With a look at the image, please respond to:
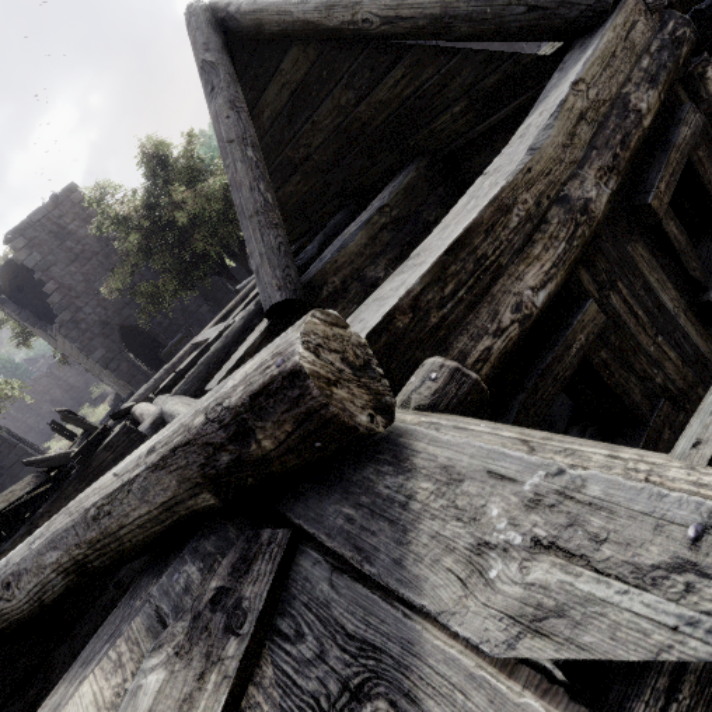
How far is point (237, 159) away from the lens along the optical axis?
5206 mm

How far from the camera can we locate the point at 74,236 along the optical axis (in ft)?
72.2

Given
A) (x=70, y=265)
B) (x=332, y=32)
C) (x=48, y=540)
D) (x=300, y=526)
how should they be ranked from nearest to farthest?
(x=300, y=526), (x=48, y=540), (x=332, y=32), (x=70, y=265)

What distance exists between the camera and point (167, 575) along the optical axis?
169cm

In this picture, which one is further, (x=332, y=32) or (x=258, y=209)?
(x=332, y=32)

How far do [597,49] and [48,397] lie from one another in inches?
2305

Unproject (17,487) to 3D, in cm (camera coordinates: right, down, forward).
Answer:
(-516, 203, 688)

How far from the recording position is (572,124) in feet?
10.8

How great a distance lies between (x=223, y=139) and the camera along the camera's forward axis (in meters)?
5.36

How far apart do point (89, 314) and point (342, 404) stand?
2414cm

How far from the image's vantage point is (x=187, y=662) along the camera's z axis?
50.7 inches

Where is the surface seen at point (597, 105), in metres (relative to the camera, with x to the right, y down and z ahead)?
(1.83, -1.87, 3.47)

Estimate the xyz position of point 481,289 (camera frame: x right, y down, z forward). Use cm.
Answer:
(76, -39, 271)

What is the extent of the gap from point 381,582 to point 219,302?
26.7 m

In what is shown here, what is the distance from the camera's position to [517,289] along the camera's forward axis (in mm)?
2771

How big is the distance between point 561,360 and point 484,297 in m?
0.74

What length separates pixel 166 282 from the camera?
1760 cm

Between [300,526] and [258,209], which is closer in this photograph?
[300,526]

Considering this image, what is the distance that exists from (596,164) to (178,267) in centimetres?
1631

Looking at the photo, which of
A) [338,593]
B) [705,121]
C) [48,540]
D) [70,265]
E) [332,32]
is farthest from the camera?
[70,265]

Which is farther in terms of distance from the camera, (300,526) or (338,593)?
(300,526)

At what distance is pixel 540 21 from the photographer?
4110mm

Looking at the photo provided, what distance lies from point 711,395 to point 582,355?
199cm
